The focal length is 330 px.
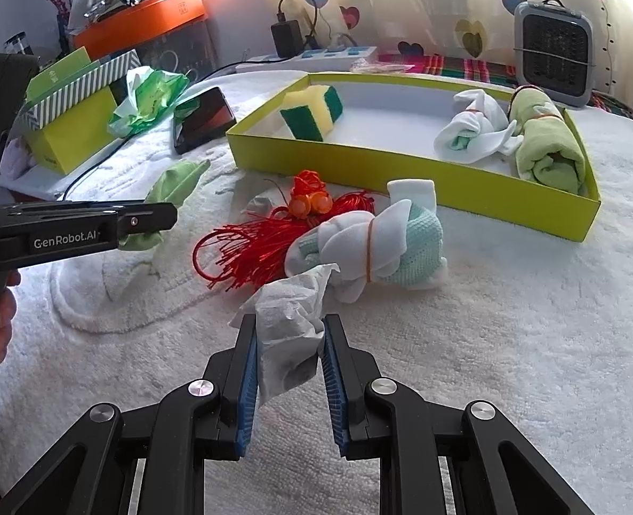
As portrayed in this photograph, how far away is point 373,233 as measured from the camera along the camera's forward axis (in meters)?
0.15

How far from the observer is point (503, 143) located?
183mm

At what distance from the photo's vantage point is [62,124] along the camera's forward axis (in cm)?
36.0

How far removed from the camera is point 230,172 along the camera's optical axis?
0.28 meters

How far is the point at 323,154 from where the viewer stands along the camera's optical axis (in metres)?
0.21

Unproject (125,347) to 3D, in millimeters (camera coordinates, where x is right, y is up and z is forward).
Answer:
(-112, -55, 166)

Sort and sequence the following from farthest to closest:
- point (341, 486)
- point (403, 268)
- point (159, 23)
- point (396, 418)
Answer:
point (159, 23) → point (403, 268) → point (341, 486) → point (396, 418)

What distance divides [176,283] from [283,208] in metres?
0.08

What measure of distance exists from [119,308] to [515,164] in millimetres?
305

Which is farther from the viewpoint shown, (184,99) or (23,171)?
(23,171)

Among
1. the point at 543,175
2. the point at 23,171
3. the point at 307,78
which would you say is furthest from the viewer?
the point at 23,171

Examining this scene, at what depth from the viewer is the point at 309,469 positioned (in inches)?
4.46

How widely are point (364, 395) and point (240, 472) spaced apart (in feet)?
0.26

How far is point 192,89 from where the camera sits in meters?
0.47

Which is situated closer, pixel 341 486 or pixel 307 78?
pixel 341 486

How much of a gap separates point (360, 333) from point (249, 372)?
0.08 meters

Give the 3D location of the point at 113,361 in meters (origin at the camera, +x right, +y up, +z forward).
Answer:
(-0.117, -0.063, 0.160)

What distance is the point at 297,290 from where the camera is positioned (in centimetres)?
11.8

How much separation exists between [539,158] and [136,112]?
50.0 centimetres

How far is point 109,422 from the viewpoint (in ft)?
0.20

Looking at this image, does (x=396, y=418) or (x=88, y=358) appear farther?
(x=88, y=358)

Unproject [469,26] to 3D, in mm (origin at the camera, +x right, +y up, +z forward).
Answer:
(269, 379, 408)

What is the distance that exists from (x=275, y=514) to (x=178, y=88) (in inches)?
20.84
